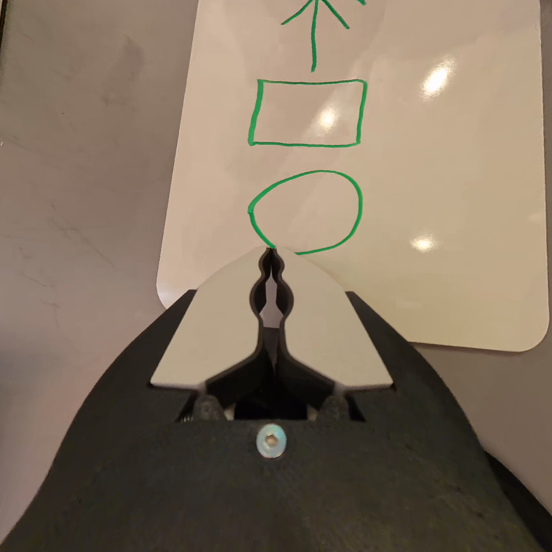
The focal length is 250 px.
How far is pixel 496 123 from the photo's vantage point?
158mm

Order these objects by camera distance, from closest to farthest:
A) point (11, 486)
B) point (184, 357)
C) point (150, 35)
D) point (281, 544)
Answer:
point (281, 544)
point (184, 357)
point (11, 486)
point (150, 35)

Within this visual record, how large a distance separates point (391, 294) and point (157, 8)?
23.9 centimetres

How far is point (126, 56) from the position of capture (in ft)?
0.508

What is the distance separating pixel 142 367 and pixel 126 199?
0.393 ft

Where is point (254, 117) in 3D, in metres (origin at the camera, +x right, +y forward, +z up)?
(-0.014, 0.154, 0.101)

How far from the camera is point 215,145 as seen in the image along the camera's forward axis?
0.496 feet

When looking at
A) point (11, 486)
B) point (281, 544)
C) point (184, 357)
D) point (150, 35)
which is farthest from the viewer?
point (150, 35)

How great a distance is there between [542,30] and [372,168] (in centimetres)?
15.5

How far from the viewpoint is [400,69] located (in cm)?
15.9

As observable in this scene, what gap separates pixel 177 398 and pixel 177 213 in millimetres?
115

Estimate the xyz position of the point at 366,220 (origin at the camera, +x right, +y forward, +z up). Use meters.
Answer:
(0.055, 0.150, 0.034)

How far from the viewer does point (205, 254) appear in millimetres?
145

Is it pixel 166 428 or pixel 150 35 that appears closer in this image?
pixel 166 428

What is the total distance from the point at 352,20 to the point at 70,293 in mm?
248

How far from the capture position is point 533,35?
0.164 m

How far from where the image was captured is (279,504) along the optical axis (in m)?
0.042

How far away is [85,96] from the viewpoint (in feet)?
0.496

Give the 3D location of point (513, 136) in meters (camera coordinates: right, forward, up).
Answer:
(0.151, 0.157, 0.089)

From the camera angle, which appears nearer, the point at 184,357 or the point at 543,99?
the point at 184,357

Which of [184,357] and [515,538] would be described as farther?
[184,357]

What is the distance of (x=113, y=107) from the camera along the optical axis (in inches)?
5.96

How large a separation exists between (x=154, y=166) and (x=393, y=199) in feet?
0.489
